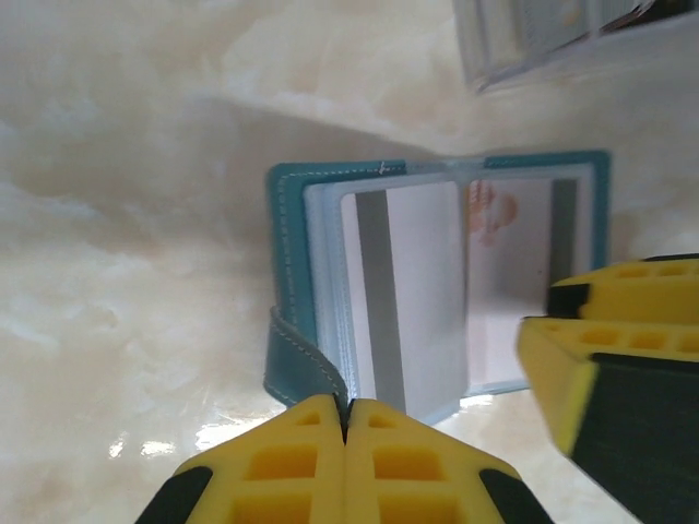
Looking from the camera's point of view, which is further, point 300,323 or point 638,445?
point 300,323

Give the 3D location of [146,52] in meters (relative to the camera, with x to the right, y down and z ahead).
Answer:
(-0.066, -0.072, 0.143)

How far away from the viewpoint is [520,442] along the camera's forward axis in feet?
0.667

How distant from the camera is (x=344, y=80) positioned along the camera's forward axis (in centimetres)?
16.0

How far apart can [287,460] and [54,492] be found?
140 millimetres

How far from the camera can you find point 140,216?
0.150 m

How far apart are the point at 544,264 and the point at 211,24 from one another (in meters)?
0.158

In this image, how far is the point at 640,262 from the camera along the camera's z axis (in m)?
0.162

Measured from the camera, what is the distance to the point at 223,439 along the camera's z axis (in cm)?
16.9

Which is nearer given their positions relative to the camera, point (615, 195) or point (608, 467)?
point (608, 467)

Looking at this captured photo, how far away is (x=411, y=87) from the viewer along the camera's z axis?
167 mm

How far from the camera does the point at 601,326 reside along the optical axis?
12.7cm

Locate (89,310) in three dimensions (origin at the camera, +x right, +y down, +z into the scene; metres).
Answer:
(-0.090, 0.016, 0.151)

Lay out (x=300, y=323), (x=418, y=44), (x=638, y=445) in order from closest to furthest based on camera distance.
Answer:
1. (x=638, y=445)
2. (x=300, y=323)
3. (x=418, y=44)

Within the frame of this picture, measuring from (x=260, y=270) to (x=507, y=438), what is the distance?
5.53 inches

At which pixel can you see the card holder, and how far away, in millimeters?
(287, 251), 139 millimeters

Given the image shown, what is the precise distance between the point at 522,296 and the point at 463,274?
3.0cm

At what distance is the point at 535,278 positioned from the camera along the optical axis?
0.180 metres
